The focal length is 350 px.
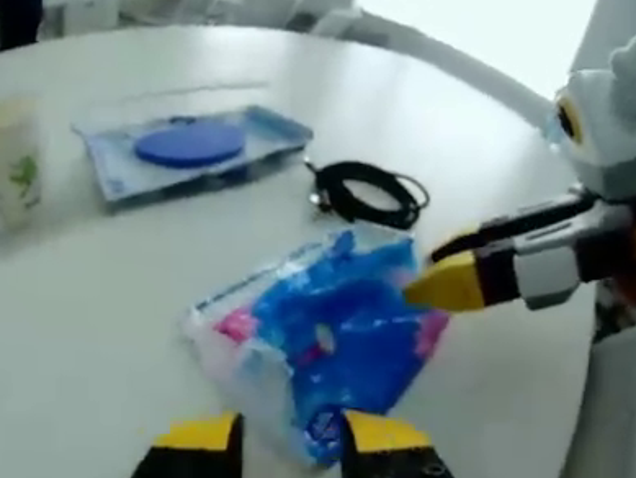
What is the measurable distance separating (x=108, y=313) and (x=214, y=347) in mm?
62

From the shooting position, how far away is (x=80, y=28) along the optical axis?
1.954 metres

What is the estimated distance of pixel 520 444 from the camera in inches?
6.47

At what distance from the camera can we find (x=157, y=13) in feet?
7.784

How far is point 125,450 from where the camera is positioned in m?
0.111

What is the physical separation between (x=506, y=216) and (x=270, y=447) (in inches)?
7.54

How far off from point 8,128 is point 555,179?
0.988m

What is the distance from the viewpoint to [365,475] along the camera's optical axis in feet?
0.231

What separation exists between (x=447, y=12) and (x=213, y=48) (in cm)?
215.8

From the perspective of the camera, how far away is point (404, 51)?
2342 millimetres

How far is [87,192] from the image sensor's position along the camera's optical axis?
0.729ft

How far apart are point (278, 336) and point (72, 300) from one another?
120 millimetres

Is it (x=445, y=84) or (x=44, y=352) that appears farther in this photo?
(x=445, y=84)

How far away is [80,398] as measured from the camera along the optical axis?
11.9 centimetres

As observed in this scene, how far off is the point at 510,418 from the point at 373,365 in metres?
0.112

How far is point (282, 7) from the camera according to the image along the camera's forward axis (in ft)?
7.195

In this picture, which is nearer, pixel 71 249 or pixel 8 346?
pixel 8 346

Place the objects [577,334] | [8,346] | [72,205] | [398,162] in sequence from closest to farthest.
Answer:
[8,346]
[72,205]
[577,334]
[398,162]

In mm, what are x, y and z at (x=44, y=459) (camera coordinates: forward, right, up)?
(91, -116, -93)

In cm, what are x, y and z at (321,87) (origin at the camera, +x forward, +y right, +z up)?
(59.1, 1.0, 27.5)

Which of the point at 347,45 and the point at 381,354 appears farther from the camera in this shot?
the point at 347,45

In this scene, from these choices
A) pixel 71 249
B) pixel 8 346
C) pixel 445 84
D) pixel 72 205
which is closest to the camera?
pixel 8 346

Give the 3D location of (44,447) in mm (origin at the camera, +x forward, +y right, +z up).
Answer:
(95, -117, -89)
